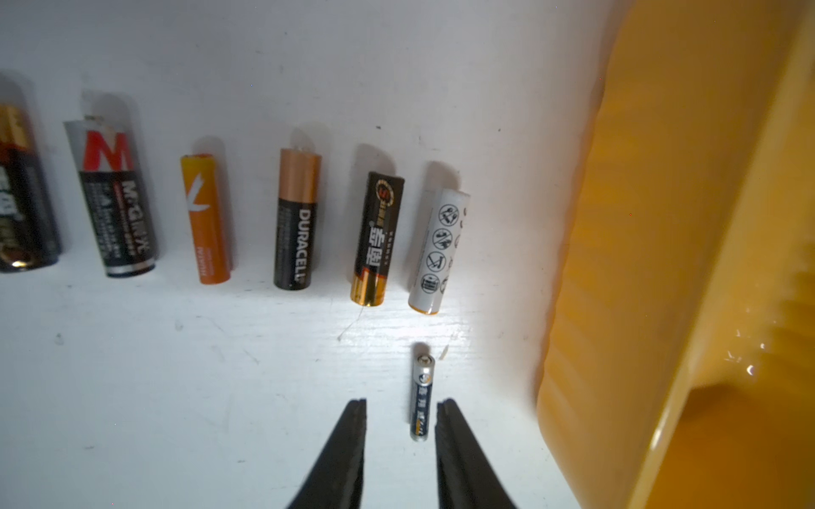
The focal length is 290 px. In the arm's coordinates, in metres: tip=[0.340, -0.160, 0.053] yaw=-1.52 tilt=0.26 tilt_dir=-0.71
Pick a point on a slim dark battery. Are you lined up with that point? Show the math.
Slim dark battery: pixel (383, 193)
Where the gripper would land: (388, 340)
Error right in the image ≈ -0.003 m
Error up in the image ≈ 0.064 m
Image right, in the arm's axes = (cos(yaw), sin(yaw)) = (cos(-1.52), sin(-1.52)) = (0.051, -0.999)
Image up, in the arm's axes = (-sin(yaw), cos(yaw)) = (0.999, 0.051)
Move = error right · image right + error up · image up = -0.003 · (0.051, -0.999) + 0.064 · (0.999, 0.051) = (0.064, 0.006) m
Goal = tip + move = (0.340, -0.160) + (0.064, 0.006) = (0.404, -0.154) m
Distance to move = √(0.064² + 0.006²) = 0.064 m
Lined up (within 0.02 m)? 0.064 ≥ 0.02, so no
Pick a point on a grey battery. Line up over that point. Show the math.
Grey battery: pixel (425, 363)
Where the gripper would land: (388, 340)
Error right in the image ≈ 0.017 m
Error up in the image ≈ -0.010 m
Image right, in the arm's axes = (cos(yaw), sin(yaw)) = (cos(-1.52), sin(-1.52)) = (0.051, -0.999)
Image up, in the arm's axes = (-sin(yaw), cos(yaw)) = (0.999, 0.051)
Move = error right · image right + error up · image up = 0.017 · (0.051, -0.999) + (-0.010) · (0.999, 0.051) = (-0.009, -0.017) m
Goal = tip + move = (0.340, -0.160) + (-0.009, -0.017) = (0.331, -0.177) m
Distance to move = √((-0.009)² + (-0.017)²) = 0.019 m
Lined up before the move (within 0.02 m)? 0.019 < 0.02, so yes
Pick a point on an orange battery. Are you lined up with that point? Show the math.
Orange battery: pixel (196, 165)
Where the gripper would land: (388, 340)
Error right in the image ≈ -0.063 m
Error up in the image ≈ 0.074 m
Image right, in the arm's axes = (cos(yaw), sin(yaw)) = (cos(-1.52), sin(-1.52)) = (0.051, -0.999)
Image up, in the arm's axes = (-sin(yaw), cos(yaw)) = (0.999, 0.051)
Move = error right · image right + error up · image up = -0.063 · (0.051, -0.999) + 0.074 · (0.999, 0.051) = (0.071, 0.067) m
Goal = tip + move = (0.340, -0.160) + (0.071, 0.067) = (0.411, -0.093) m
Distance to move = √(0.071² + 0.067²) = 0.098 m
Lined up (within 0.02 m)? 0.098 ≥ 0.02, so no
